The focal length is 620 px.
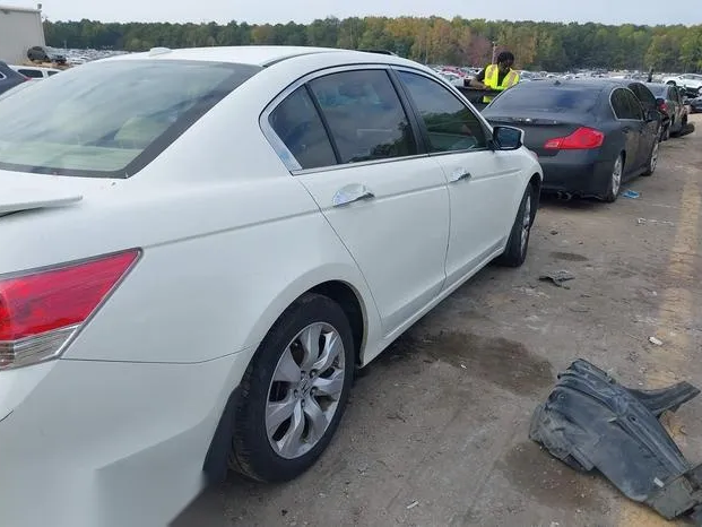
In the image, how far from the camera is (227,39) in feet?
189

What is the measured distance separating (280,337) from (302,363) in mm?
271

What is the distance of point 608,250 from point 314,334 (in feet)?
14.9

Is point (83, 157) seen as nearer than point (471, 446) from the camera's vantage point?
Yes

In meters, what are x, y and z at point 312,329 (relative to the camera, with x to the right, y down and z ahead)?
(-0.15, 0.26, 2.43)

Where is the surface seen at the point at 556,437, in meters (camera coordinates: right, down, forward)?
(0.91, 0.77, 2.76)

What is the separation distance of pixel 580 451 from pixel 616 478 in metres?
0.18

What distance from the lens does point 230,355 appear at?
195cm

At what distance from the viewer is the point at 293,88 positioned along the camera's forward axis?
8.32ft

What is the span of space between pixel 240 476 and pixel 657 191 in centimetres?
875

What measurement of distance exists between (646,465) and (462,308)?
2.03m

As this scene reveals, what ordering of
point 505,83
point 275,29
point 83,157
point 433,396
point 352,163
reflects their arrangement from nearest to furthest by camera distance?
point 83,157 → point 352,163 → point 433,396 → point 505,83 → point 275,29

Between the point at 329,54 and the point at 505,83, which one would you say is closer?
the point at 329,54

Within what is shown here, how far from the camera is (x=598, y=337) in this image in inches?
159

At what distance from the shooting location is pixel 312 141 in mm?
2560

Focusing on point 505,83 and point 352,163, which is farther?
point 505,83

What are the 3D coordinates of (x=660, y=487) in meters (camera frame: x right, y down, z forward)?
(1.21, 0.88, 2.44)

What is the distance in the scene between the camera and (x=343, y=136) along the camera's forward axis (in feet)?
9.06

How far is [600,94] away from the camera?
25.7 feet

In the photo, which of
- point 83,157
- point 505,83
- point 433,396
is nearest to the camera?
point 83,157

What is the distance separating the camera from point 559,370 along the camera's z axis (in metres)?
3.57

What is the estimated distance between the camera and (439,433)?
2.94 meters

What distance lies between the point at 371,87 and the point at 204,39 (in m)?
61.1
